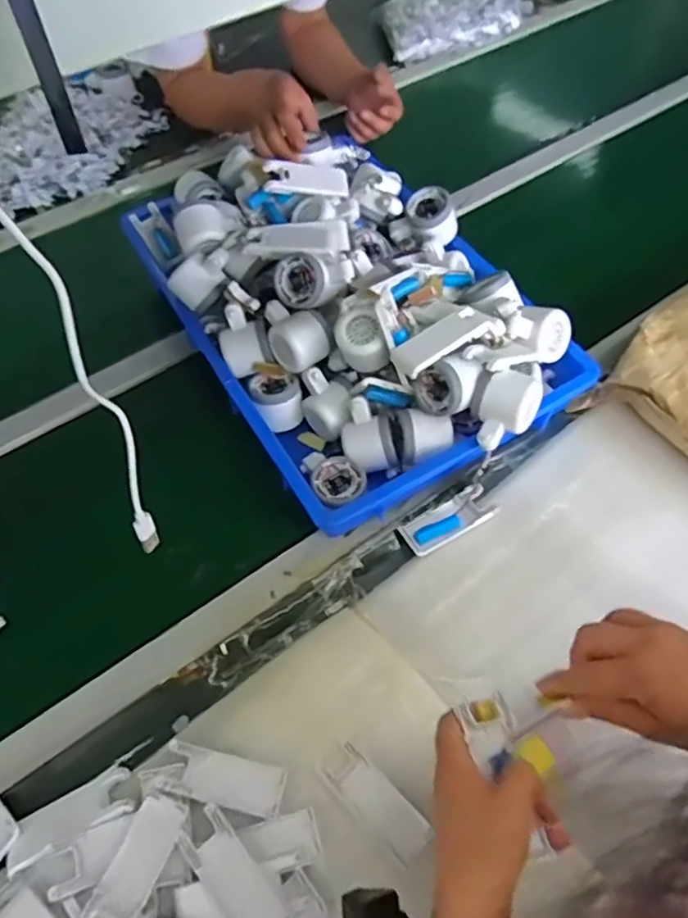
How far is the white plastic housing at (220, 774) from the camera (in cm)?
51.5
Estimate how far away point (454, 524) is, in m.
0.643
